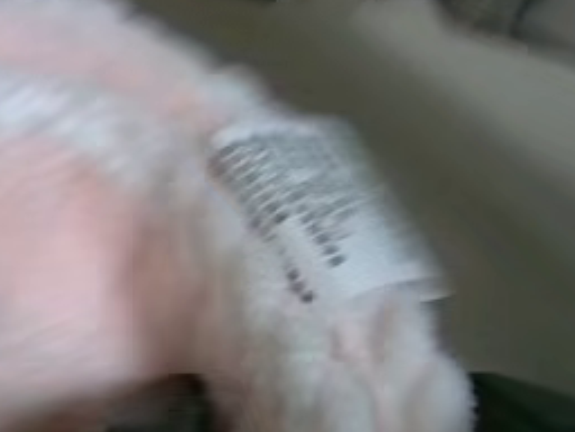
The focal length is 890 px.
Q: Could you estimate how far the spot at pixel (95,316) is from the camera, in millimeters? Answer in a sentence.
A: The estimated depth of the spot at pixel (95,316) from the camera is 96 mm.
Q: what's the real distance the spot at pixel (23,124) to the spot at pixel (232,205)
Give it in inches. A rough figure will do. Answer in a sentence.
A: The distance from the spot at pixel (23,124) to the spot at pixel (232,205) is 1 in.
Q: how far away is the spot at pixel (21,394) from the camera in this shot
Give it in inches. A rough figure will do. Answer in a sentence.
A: The range from the camera to the spot at pixel (21,394) is 3 in.
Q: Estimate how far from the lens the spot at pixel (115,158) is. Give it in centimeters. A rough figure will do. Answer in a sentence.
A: The estimated depth of the spot at pixel (115,158) from the camera is 11 cm.
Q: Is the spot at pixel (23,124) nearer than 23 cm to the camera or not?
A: yes
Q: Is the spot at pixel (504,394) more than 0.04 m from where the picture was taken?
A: yes
